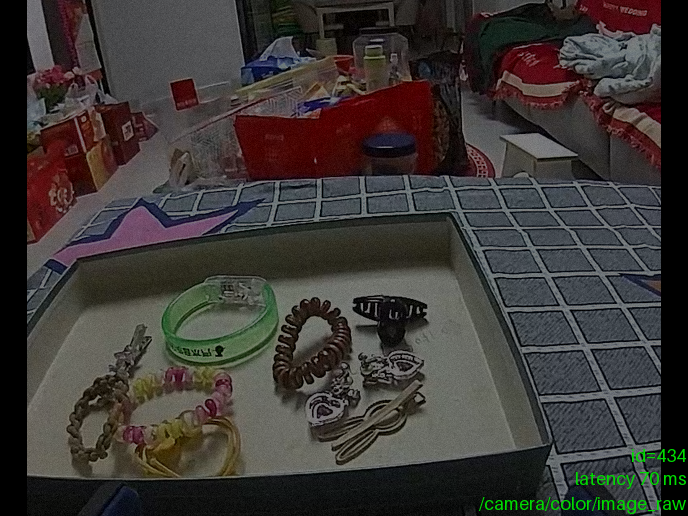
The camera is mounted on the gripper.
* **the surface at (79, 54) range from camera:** 312 centimetres
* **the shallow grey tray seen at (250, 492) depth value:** 17 centimetres
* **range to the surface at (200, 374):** 26 centimetres
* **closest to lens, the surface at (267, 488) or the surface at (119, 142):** The surface at (267, 488)
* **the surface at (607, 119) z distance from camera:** 138 centimetres
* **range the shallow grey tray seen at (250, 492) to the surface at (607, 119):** 157 centimetres
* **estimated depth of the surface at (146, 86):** 445 centimetres
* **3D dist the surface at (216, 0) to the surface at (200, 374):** 486 centimetres
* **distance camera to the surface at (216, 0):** 423 centimetres
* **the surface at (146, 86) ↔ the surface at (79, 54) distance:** 134 centimetres
